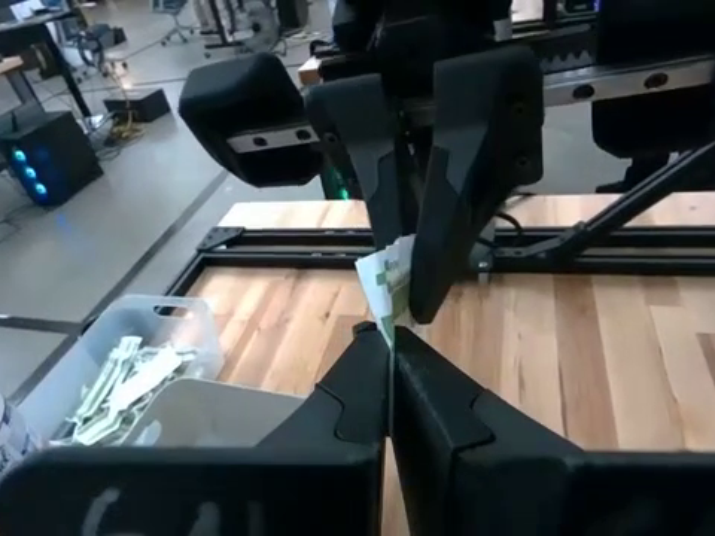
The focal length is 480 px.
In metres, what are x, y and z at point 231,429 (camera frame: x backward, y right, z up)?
(-0.478, -0.126, -0.162)

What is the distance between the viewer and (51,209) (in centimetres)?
322.7

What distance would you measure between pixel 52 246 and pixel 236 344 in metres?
2.75

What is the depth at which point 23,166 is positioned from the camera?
9.998 ft

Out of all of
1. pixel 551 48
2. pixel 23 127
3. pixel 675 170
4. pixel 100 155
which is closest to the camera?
pixel 551 48

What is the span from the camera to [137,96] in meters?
4.30

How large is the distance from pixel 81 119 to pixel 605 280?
449.2 centimetres

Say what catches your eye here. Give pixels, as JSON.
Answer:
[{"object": "small pale-green-and-white packet", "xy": [382, 286]}]

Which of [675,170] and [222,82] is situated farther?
[675,170]

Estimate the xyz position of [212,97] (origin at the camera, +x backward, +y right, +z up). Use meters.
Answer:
(-0.175, -0.053, 0.062)

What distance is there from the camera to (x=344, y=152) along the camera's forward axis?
0.18m

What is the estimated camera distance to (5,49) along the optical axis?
11.009 ft

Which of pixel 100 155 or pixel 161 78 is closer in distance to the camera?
pixel 100 155

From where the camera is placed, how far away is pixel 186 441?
1.559ft

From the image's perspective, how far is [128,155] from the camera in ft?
12.50

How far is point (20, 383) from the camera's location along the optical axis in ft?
6.24

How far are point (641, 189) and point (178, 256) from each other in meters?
2.31

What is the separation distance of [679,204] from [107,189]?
137.06 inches
